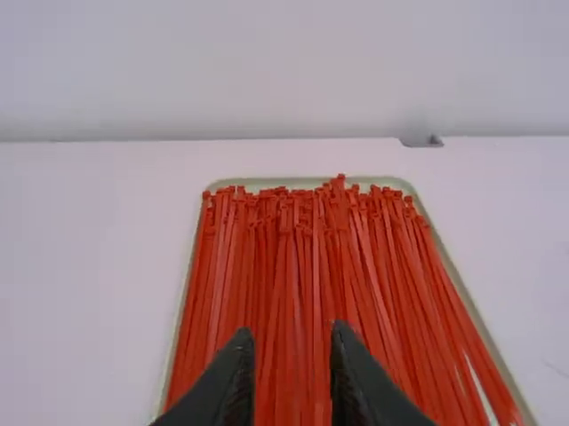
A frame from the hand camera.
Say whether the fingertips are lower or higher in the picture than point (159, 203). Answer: lower
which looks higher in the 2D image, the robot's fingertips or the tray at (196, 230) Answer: the tray at (196, 230)
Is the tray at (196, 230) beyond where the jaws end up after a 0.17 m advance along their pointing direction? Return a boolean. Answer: true
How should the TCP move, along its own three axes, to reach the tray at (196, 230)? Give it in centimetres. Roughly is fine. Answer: left 10 cm, down 11 cm, forward 26 cm
